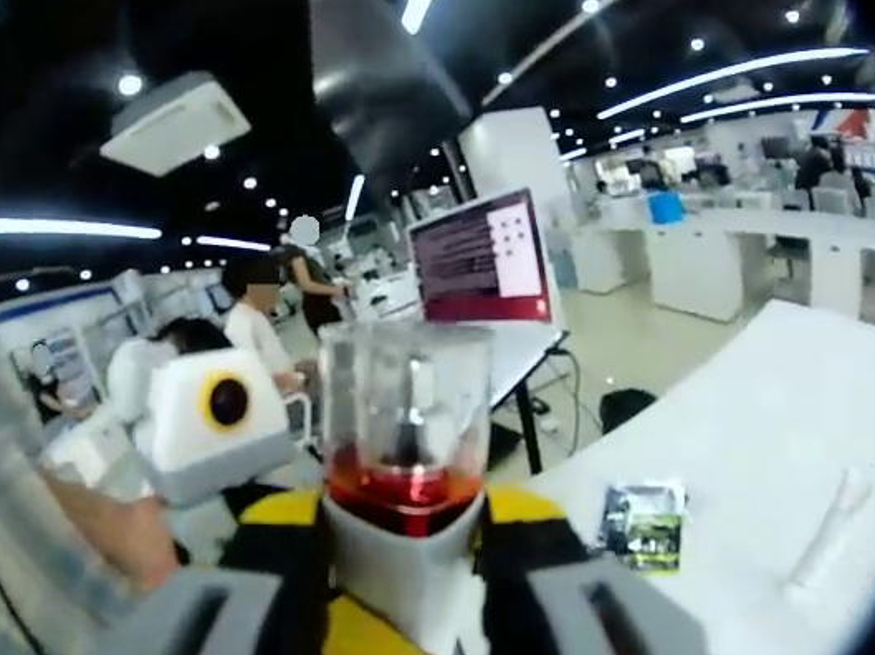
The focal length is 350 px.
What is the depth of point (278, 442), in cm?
15.7
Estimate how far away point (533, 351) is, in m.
0.494
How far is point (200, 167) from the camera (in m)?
3.055
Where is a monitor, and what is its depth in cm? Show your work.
Position in the image: (478, 257)
Edges: (468, 204), (490, 319)
Size in pixels = sqrt((490 - 468)**2 + (319 - 204)**2) = 117 px
Actual size ~ 21.5 cm
Distance from the camera = focal length * actual size / size in pixels = 350 * 21.5 / 117 = 64.3 cm
